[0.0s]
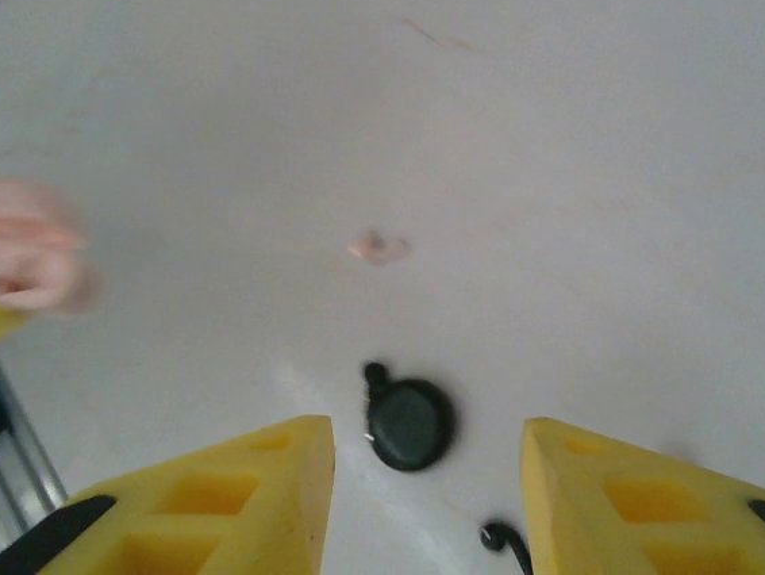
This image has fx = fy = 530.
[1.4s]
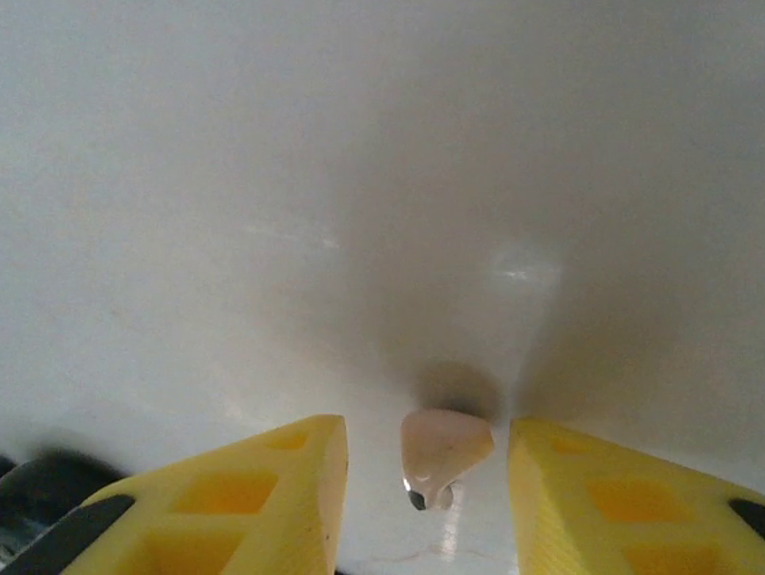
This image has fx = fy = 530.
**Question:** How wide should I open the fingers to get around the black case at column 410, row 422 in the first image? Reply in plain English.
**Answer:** The real-world width of the black case at column 410, row 422 in the first image is close to 47 millimetres.

